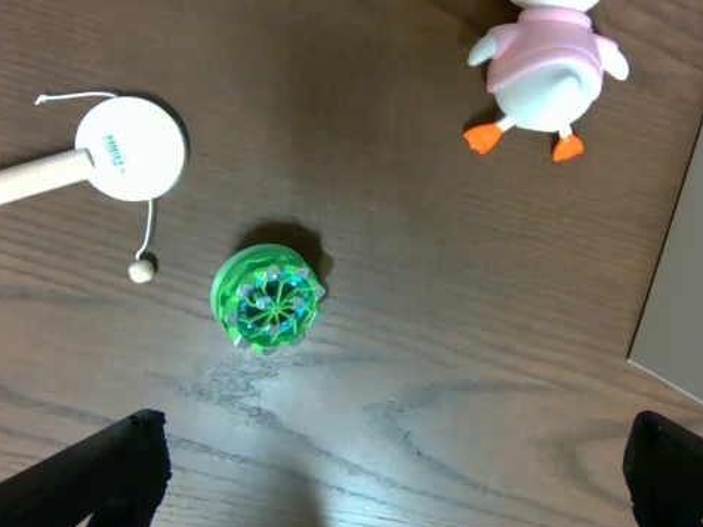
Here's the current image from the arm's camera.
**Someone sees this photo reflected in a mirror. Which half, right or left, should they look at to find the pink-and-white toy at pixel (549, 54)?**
Left

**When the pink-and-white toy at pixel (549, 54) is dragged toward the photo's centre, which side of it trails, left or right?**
Right

